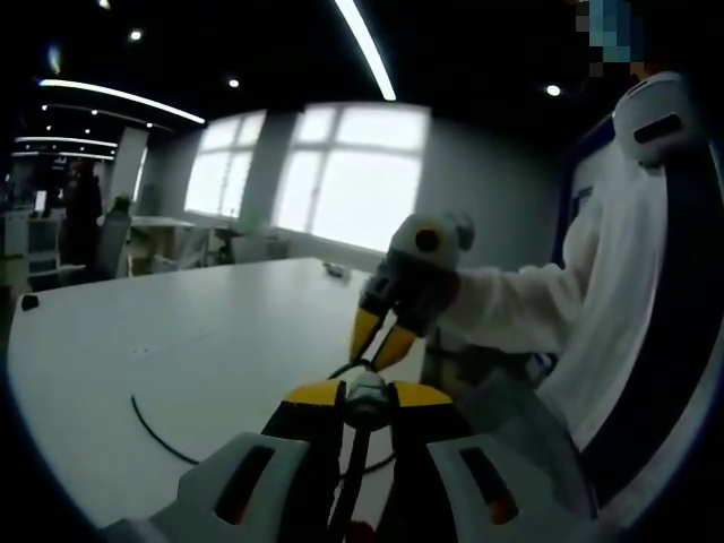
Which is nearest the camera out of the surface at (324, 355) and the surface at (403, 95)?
the surface at (324, 355)

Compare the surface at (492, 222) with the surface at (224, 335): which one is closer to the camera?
the surface at (224, 335)

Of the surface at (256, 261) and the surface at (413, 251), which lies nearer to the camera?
the surface at (413, 251)

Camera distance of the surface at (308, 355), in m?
~0.619 metres

